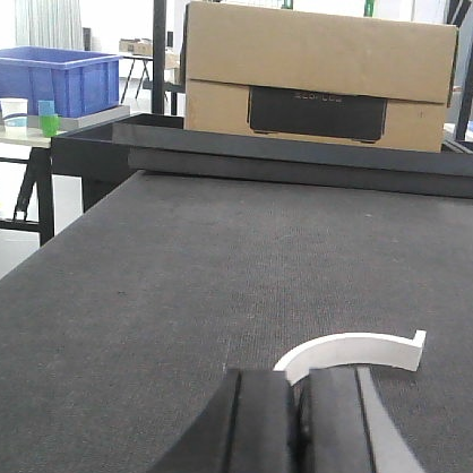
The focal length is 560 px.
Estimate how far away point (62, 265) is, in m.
0.580
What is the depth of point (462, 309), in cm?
54.9
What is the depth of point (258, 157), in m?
0.971
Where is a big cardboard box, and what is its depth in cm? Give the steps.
Position in the image: (316, 75)
Edges: (186, 65), (450, 89)
Span in the image = sqrt((450 - 186)^2 + (89 - 65)^2) = 265 px
Real span: about 45.7 cm
Distance = focal length * real span / span in the image = 560 * 45.7 / 265 = 96.6 cm
